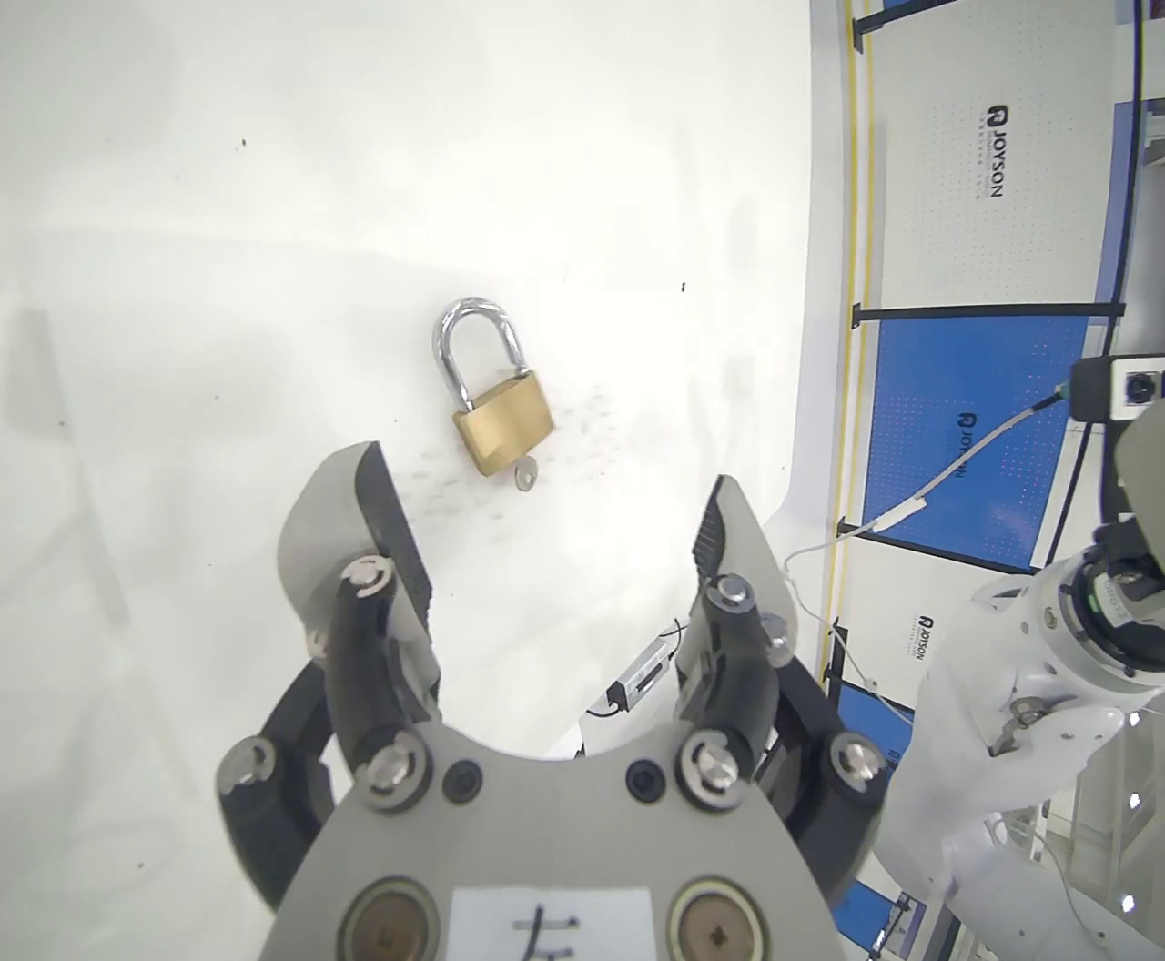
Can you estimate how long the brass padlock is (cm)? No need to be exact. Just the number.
10
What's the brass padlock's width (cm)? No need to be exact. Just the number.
4
